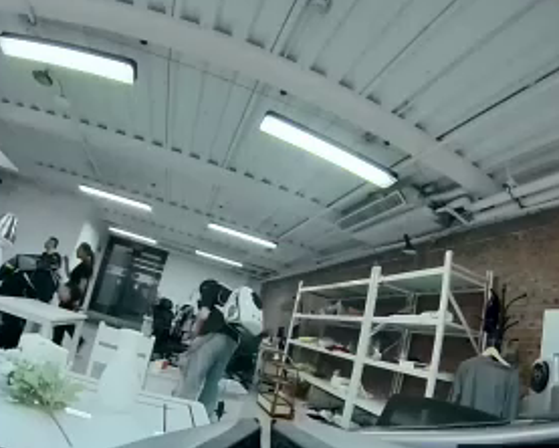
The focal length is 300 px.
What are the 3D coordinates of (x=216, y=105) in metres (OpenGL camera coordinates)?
(-0.570, 1.110, -2.764)

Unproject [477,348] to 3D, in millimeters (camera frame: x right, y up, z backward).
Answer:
(1663, -984, -2166)

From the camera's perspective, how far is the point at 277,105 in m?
2.59

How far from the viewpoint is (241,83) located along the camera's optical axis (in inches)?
95.85

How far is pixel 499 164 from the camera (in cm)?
244.7

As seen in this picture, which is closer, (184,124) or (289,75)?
(289,75)

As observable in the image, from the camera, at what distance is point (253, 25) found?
1.88 meters

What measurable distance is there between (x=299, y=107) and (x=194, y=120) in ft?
3.70

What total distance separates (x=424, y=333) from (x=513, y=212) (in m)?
1.48

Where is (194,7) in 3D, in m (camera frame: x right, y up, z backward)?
(-0.537, 1.455, -1.804)

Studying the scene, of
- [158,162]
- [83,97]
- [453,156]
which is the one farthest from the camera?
[158,162]

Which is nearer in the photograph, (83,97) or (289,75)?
(289,75)

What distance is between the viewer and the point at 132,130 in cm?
339.9

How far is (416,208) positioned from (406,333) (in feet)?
4.39

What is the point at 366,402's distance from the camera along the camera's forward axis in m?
2.58

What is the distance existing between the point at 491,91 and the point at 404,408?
210.7cm

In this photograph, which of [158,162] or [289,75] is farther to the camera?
[158,162]

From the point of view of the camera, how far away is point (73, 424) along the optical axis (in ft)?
1.46

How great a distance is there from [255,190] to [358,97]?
7.093 ft

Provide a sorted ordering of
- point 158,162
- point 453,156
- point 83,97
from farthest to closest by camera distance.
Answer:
point 158,162 > point 83,97 > point 453,156

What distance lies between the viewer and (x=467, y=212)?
8.747ft

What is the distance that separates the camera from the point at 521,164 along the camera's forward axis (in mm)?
2342

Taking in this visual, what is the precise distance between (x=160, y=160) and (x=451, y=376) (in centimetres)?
399.1
